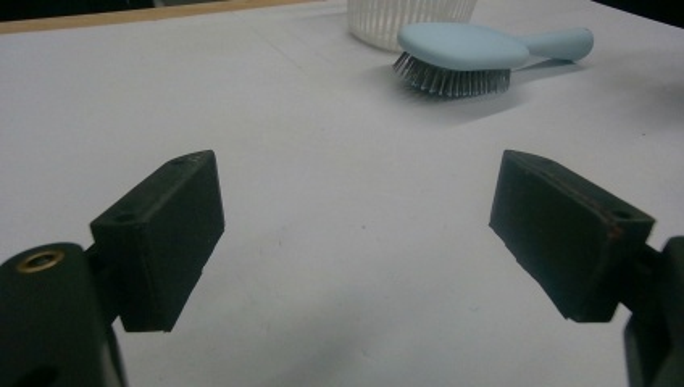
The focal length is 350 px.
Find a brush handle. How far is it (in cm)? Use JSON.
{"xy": [567, 44], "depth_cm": 32.9}
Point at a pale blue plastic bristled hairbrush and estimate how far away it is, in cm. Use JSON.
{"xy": [457, 60], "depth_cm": 24.6}
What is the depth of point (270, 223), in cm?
17.3
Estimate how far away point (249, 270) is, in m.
0.15
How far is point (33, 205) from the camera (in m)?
0.17
